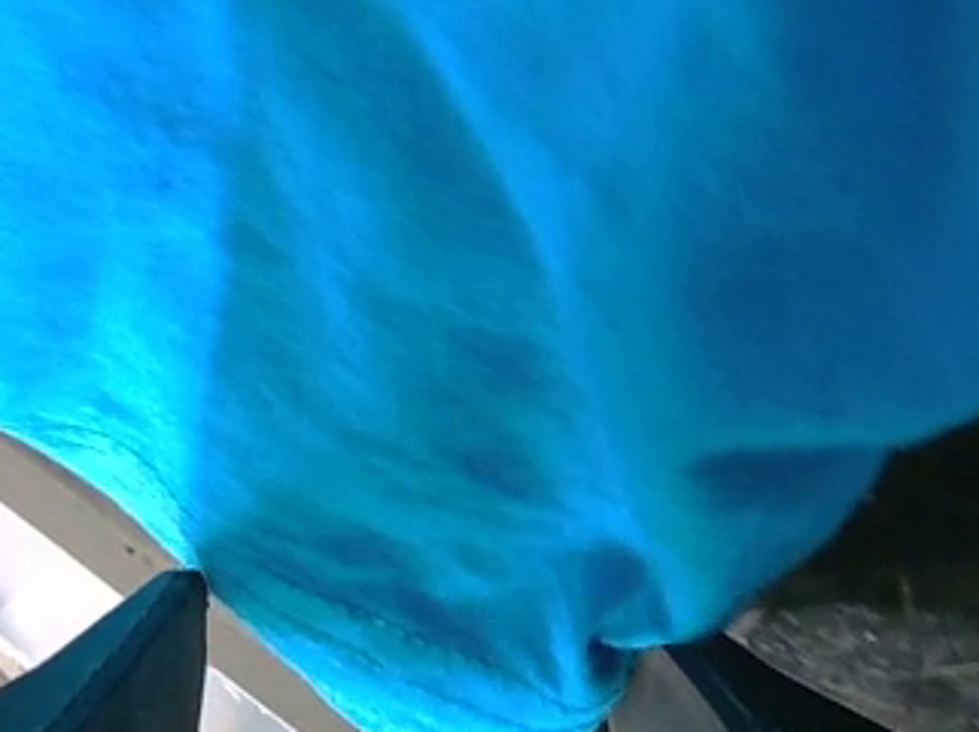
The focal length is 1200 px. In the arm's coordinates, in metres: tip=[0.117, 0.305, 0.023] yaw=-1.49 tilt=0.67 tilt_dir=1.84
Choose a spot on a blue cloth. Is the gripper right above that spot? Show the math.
Blue cloth: pixel (469, 144)
Spot straight below the gripper: (402, 593)
Gap right in the picture: about 0.006 m
Gap up in the picture: about 0.077 m
Picture right, in the arm's axes = (cos(yaw), sin(yaw)) = (cos(-1.49), sin(-1.49)) = (0.081, -0.997)
Picture up, in the arm's axes = (-sin(yaw), cos(yaw)) = (0.997, 0.081)
Move = gap right * picture right + gap up * picture up = 0.006 * (0.081, -0.997) + 0.077 * (0.997, 0.081) = (0.077, 0.000) m
Target = tip + move = (0.117, 0.305) + (0.077, 0.000) = (0.194, 0.305) m
Distance to move = sqrt(0.077^2 + 0.000^2) = 0.077 m
Lined up (within 0.02 m)? 0.077 >= 0.02, so no
